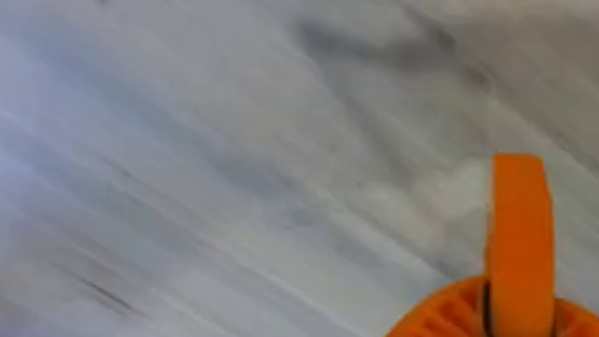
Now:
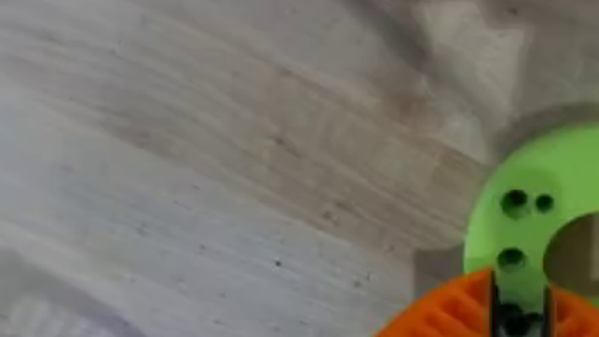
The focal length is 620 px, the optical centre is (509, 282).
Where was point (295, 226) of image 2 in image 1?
out of view
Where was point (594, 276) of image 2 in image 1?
out of view
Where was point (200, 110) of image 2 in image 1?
out of view
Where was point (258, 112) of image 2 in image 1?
out of view
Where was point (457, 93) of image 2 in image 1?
out of view
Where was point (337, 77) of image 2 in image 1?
out of view
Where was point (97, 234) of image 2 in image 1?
out of view
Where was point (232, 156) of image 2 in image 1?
out of view
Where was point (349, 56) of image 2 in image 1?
out of view
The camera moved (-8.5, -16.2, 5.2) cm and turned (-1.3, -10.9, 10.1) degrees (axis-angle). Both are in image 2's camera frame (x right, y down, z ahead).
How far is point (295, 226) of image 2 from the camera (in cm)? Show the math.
Match in image 1: out of view, so can't triangulate
Depth by eye ~ 21.5 cm
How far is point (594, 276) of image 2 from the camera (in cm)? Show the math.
Match in image 1: out of view, so can't triangulate
Depth by eye ~ 22.0 cm
